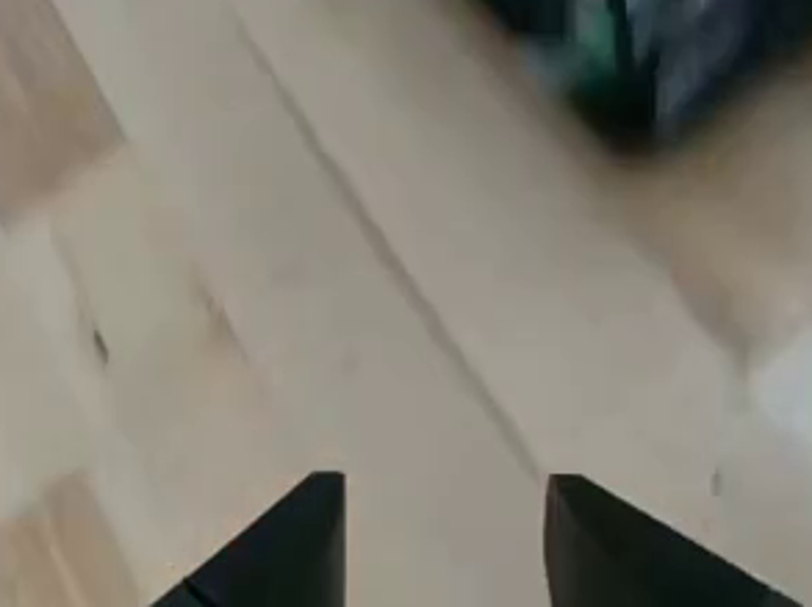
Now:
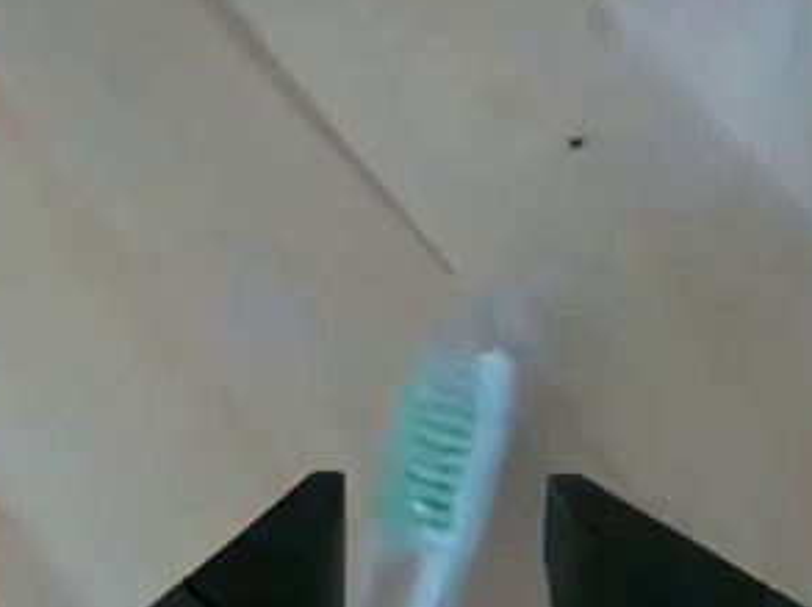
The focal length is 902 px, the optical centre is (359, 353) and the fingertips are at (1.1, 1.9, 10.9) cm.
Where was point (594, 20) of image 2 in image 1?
[736, 402]
